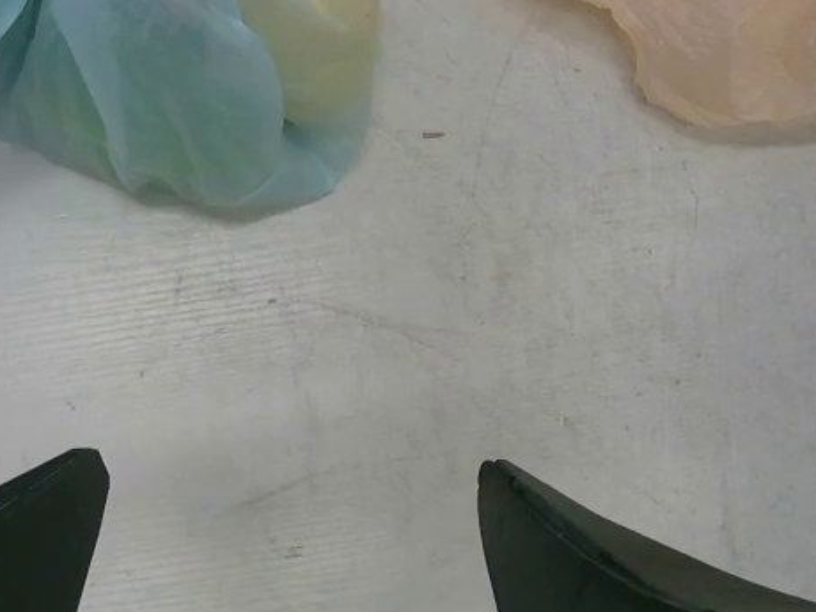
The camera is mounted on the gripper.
the plastic bag seen at (x=121, y=64) sideways distance from gripper	left by 2.8 inches
the lumpy yellow fruit seen at (x=313, y=6) depth	10.9 inches
TCP to the plastic bag seen at (x=121, y=64) along tool axis	7.1 inches
